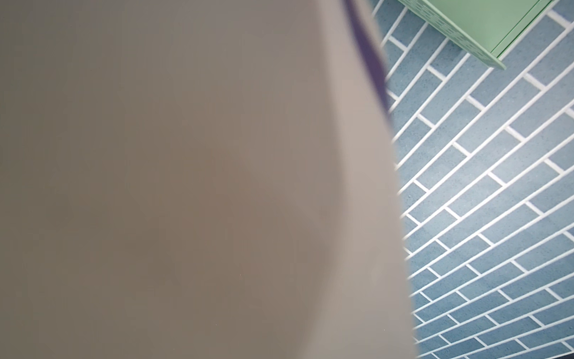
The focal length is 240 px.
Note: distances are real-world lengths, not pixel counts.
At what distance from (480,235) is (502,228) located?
0.04 m

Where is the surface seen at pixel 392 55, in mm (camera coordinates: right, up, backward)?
(195, 212, -475)

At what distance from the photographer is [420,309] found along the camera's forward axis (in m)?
0.65

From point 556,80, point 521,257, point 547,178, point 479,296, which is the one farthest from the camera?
point 479,296

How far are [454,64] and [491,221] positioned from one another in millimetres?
309

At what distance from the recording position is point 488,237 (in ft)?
1.75

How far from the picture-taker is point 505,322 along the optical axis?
0.59 meters

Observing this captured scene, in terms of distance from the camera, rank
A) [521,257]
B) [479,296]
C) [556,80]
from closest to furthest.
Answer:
[556,80] → [521,257] → [479,296]

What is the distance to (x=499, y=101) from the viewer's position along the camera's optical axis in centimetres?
44.9

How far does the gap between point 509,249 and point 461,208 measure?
0.13 meters

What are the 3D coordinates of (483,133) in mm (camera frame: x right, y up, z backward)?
(366, 77, -475)

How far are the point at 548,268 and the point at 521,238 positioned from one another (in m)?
0.09

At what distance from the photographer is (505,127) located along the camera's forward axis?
0.46 metres

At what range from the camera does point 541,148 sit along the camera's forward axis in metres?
0.46

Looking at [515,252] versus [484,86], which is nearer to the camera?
[484,86]

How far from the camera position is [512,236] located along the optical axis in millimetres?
518

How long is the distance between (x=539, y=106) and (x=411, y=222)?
0.940 ft

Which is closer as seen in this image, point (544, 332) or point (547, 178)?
point (547, 178)

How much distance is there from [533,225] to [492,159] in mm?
158

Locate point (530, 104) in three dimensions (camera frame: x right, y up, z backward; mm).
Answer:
(412, 116, -438)

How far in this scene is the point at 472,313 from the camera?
609mm

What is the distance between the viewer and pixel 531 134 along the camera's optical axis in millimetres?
453
